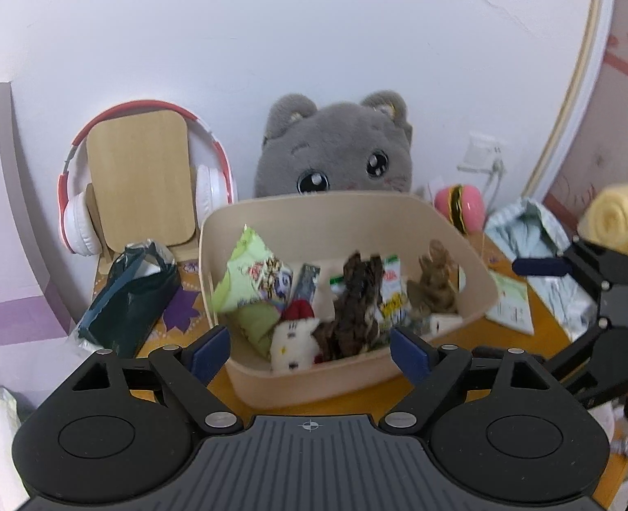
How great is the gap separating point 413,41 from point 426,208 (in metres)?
0.270

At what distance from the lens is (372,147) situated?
0.416m

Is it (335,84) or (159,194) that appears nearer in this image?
(159,194)

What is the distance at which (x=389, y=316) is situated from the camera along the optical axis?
325 mm

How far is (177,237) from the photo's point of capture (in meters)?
0.397

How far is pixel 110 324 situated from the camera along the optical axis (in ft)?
0.847

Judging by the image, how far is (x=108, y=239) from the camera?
0.352m

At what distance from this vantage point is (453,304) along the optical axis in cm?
35.8

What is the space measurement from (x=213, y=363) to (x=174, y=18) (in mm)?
374

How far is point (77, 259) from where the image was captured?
0.405 m

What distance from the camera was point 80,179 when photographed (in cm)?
31.7

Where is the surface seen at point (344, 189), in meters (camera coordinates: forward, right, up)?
(0.428, 0.044, 0.095)

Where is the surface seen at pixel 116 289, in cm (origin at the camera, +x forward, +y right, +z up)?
(26.9, -20.6, -3.5)

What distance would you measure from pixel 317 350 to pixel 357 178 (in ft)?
0.854

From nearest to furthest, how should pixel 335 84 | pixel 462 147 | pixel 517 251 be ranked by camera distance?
1. pixel 335 84
2. pixel 462 147
3. pixel 517 251

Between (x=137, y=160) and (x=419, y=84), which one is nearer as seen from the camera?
(x=137, y=160)

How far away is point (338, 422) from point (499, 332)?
45.9 centimetres

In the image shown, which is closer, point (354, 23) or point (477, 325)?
point (354, 23)

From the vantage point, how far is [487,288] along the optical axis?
12.18 inches

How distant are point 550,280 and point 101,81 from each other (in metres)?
0.922

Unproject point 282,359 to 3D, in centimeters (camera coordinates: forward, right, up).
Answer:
(26.3, -2.8, -9.4)

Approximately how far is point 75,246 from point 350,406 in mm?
392

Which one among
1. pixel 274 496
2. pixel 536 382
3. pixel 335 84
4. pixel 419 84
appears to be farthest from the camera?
pixel 419 84
